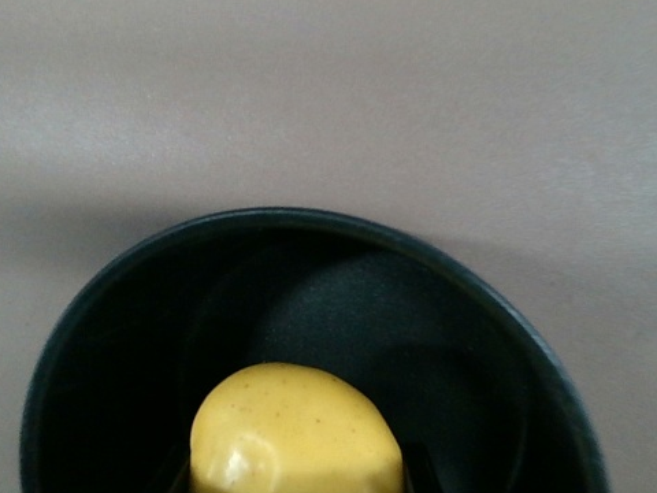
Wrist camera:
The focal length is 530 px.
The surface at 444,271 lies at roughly 6.2 in from the camera.
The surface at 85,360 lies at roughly 6.7 in from the camera.
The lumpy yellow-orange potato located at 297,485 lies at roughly 5.0 in from the camera.
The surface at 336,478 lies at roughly 5.1 in from the camera.
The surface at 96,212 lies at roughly 9.8 in from the camera.
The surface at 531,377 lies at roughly 7.2 in from the camera.
